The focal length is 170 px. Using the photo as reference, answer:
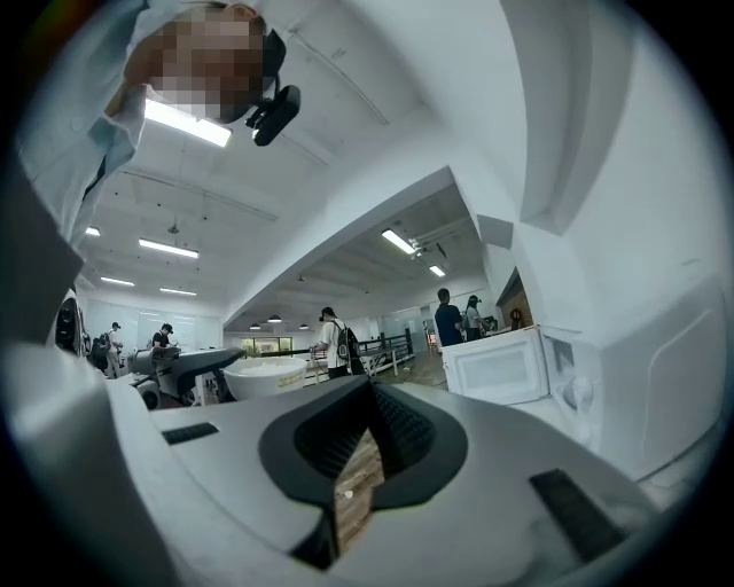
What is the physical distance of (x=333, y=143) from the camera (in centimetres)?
174.4

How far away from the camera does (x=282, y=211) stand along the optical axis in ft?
8.766

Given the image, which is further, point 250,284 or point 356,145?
point 250,284

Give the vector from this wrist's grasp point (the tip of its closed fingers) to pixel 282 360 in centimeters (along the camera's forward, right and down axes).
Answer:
(9.5, -10.3, 3.9)

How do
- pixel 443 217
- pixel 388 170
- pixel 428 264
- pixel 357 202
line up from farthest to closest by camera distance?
1. pixel 428 264
2. pixel 443 217
3. pixel 357 202
4. pixel 388 170

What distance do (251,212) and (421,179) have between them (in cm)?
279.5

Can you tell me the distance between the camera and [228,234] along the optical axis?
2.924m

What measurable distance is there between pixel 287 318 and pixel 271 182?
4.563 meters

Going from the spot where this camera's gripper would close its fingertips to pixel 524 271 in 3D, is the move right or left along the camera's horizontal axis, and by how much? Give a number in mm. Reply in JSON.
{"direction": "right", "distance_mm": 847}

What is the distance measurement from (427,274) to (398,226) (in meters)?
2.814

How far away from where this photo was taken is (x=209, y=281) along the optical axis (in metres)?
4.099

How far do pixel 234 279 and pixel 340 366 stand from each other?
4112 millimetres

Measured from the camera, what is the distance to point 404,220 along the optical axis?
113.11 inches

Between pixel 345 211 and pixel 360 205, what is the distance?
0.626 ft

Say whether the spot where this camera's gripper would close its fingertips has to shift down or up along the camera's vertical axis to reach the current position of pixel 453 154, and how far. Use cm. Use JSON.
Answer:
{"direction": "up", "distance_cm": 93.0}

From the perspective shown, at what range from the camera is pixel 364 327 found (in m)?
5.335

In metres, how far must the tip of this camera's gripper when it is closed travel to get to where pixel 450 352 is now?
0.595

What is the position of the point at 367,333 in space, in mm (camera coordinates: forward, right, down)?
(5235, -7, 1347)

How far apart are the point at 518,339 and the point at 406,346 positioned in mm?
4884

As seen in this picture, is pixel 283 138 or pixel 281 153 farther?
pixel 281 153

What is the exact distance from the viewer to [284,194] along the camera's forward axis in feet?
7.794

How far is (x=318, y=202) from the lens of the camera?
194.8cm

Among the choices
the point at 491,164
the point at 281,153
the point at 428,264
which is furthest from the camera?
the point at 428,264

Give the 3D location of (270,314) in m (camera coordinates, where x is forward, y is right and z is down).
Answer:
(5.460, -3.348, 0.872)

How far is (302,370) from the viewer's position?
0.168 metres

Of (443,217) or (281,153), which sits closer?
(281,153)

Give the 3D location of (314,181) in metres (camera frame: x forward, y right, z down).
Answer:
(2.089, -0.721, -1.468)
